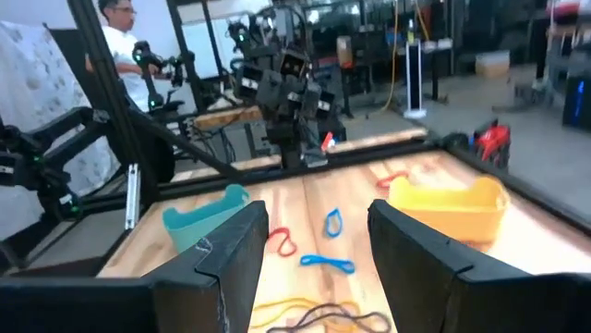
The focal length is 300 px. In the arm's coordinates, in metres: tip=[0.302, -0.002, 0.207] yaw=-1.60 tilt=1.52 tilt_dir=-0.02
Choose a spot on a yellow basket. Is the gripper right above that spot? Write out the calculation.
Yellow basket: pixel (463, 213)
Spot straight below the gripper: below the picture
Gap right in the picture ≈ 0.183 m
Gap up in the picture ≈ 0.248 m
Picture right, in the arm's axes = (cos(yaw), sin(yaw)) = (cos(-1.60), sin(-1.60)) = (-0.029, -1.000)
Picture up, in the arm's axes = (-sin(yaw), cos(yaw)) = (1.000, -0.029)
Move = gap right × picture right + gap up × picture up = 0.183 × (-0.029, -1.000) + 0.248 × (1.000, -0.029) = (0.243, -0.190) m
New position = tip + move = (0.302, -0.002) + (0.243, -0.190) = (0.545, -0.192) m
Distance to move = √(0.243² + (-0.190)²) = 0.308 m
Lined up (within 0.02 m)? 0.308 ≥ 0.02, so no
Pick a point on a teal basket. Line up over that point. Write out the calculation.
Teal basket: pixel (187, 226)
Spot straight below the gripper: below the picture
Gap right in the picture ≈ -0.222 m
Gap up in the picture ≈ 0.313 m
Picture right, in the arm's axes = (cos(yaw), sin(yaw)) = (cos(-1.60), sin(-1.60)) = (-0.029, -1.000)
Picture up, in the arm's axes = (-sin(yaw), cos(yaw)) = (1.000, -0.029)
Move = gap right × picture right + gap up × picture up = -0.222 × (-0.029, -1.000) + 0.313 × (1.000, -0.029) = (0.319, 0.213) m
New position = tip + move = (0.302, -0.002) + (0.319, 0.213) = (0.621, 0.211) m
Distance to move = √(0.319² + 0.213²) = 0.384 m
Lined up to begin with (within 0.02 m)? 0.384 ≥ 0.02, so no
